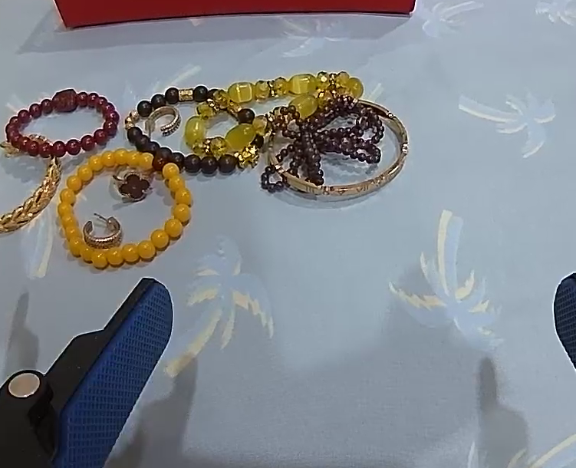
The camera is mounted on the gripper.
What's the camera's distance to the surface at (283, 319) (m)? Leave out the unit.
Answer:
0.174
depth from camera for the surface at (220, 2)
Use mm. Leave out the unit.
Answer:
264
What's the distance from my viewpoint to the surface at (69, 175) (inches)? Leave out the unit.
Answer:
8.7
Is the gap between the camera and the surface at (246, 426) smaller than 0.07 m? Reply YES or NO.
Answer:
NO
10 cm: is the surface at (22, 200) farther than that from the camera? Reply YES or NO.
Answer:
YES
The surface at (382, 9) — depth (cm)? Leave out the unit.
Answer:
25.6
